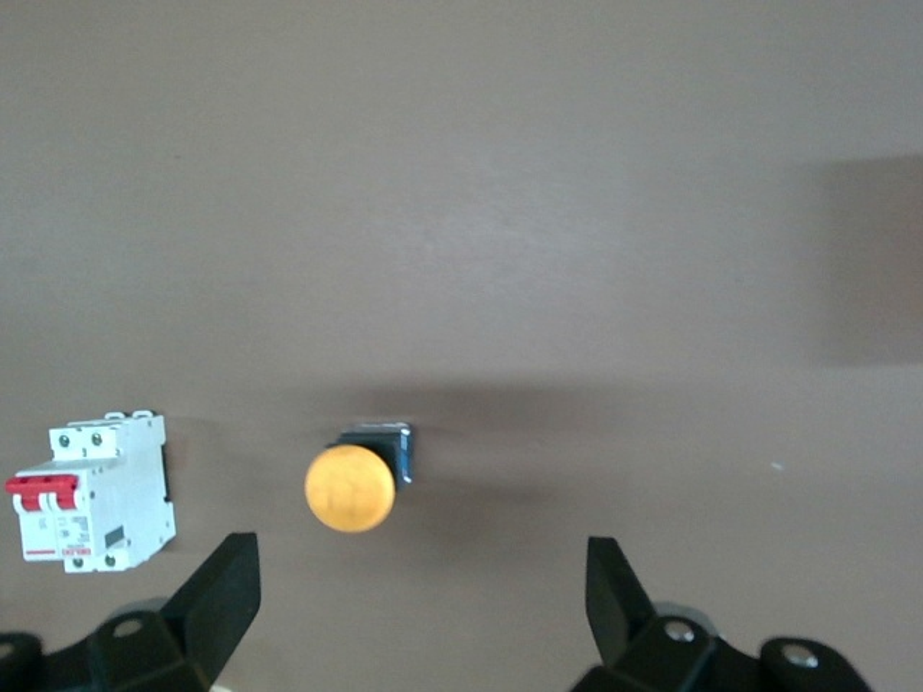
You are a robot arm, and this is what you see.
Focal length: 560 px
Question: How far are the pincers' tips from the red button at pixel (26, 486)?
Answer: 21.8cm

Question: How far are the pincers' tips from the yellow button at pixel (348, 482)?
Answer: 9.0cm

